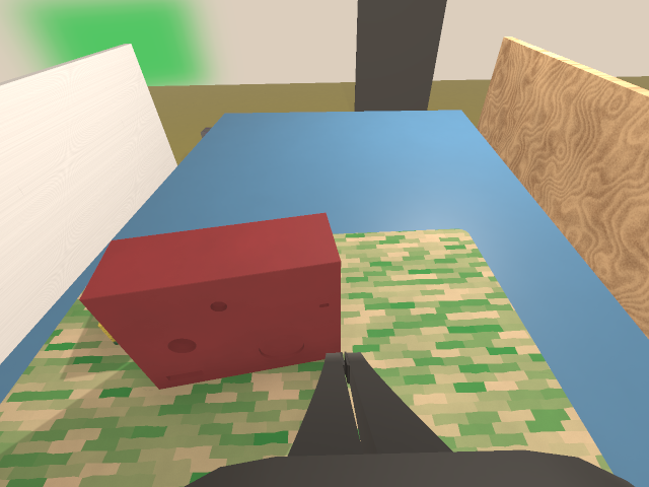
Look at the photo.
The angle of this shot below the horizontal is 41 degrees.
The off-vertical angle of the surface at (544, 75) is 0 degrees.
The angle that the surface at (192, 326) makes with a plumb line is 0 degrees.
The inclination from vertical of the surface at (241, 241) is 90 degrees.
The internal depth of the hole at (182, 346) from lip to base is 1 cm.
